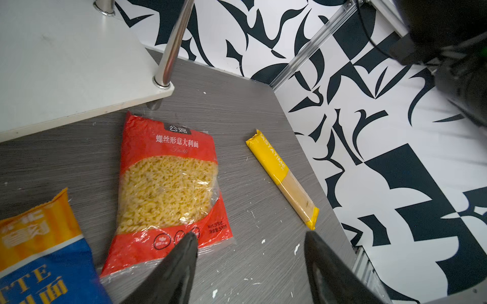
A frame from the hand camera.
In the photo, the red short-pasta bag seen at (170, 195) appears, relative to the yellow spaghetti pack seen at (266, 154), more to the left.
Pushing the red short-pasta bag seen at (170, 195) to the yellow spaghetti pack moves it, in depth from the camera, farther
